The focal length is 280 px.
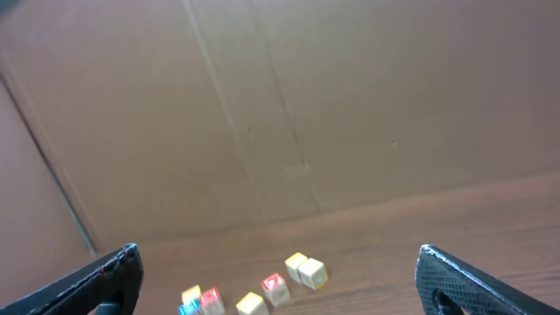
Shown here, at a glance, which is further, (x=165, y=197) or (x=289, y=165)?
(x=165, y=197)

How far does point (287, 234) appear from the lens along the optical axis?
625mm

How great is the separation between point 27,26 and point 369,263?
3.467 ft

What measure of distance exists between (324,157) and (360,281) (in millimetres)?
285

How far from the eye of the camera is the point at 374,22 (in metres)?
0.526

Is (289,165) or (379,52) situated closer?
(379,52)

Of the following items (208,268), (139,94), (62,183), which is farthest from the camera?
(62,183)

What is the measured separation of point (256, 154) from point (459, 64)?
44.5 centimetres

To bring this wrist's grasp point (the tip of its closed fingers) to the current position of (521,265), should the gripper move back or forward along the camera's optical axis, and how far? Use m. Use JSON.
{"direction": "forward", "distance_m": 0.248}

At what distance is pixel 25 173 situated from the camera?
910 millimetres

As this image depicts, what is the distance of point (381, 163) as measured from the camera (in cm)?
59.9

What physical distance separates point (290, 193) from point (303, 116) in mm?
188

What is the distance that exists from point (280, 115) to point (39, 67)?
29.23 inches

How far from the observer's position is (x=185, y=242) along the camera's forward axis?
78.1 cm

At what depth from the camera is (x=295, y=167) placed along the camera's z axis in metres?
0.659

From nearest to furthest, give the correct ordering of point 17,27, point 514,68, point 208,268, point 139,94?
point 514,68 → point 208,268 → point 139,94 → point 17,27

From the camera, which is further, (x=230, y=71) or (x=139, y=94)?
(x=139, y=94)

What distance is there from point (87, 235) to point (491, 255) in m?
1.147

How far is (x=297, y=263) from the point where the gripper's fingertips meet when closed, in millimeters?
388

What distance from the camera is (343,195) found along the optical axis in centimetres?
64.3

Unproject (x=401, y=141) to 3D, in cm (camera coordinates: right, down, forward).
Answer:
(25.1, -3.1, 57.5)

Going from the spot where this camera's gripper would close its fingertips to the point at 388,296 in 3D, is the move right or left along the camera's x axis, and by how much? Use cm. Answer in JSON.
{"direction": "right", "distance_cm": 14.5}

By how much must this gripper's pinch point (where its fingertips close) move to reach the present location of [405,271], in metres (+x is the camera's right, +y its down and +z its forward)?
(0.182, 0.128, 0.305)

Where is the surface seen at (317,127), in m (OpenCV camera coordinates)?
(0.086, -0.063, 0.618)

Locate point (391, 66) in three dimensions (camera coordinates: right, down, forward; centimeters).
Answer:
(21.8, -17.3, 54.0)

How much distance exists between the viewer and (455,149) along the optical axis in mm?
548

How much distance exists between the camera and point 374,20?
52.5 centimetres
